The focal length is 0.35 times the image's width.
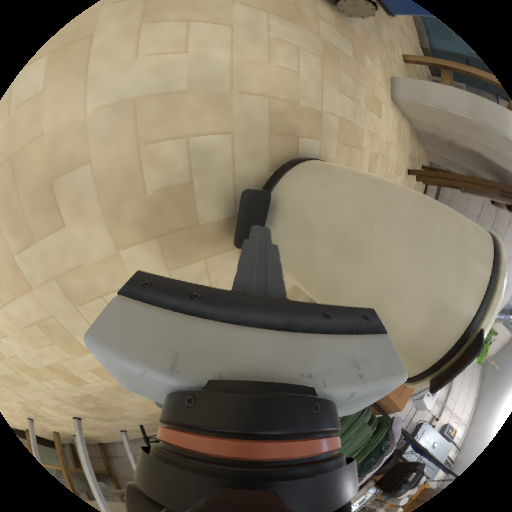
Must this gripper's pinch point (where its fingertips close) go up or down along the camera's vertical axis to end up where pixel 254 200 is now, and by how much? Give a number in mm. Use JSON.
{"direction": "up", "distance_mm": 56}

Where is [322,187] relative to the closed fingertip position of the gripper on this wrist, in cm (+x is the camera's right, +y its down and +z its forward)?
(8.4, -6.8, 1.0)

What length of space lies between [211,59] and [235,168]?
0.589ft

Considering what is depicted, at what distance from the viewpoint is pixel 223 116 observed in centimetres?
19.6

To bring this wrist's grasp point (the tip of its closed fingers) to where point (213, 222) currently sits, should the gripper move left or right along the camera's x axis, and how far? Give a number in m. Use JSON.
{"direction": "left", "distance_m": 0.072}

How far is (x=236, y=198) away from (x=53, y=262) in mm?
316

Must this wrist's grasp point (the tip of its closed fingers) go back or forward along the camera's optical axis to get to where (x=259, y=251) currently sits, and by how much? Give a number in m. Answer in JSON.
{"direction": "back", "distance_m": 0.063}

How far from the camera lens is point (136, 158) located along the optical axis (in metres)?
0.167

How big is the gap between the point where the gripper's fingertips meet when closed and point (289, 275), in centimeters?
11.6

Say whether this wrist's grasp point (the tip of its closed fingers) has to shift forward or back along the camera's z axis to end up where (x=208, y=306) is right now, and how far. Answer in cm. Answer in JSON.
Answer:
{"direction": "back", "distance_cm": 13.9}

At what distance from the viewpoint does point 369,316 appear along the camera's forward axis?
77mm

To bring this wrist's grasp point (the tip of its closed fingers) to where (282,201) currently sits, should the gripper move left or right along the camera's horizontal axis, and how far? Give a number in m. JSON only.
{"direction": "right", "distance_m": 0.035}

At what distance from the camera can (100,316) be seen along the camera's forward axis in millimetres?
47

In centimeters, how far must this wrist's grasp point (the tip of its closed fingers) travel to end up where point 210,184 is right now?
11.3

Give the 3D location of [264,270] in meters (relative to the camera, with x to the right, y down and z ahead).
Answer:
(0.006, 0.010, 0.121)

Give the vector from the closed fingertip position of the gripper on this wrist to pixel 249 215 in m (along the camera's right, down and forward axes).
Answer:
(-0.014, -0.035, 0.050)

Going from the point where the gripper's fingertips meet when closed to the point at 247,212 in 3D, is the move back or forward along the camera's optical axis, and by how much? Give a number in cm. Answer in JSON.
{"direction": "forward", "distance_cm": 4.5}

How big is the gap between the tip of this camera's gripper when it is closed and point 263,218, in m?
0.075

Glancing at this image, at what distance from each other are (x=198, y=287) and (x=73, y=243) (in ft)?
0.805

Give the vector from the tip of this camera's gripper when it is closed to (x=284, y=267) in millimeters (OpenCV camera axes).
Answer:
(42, 42, 84)
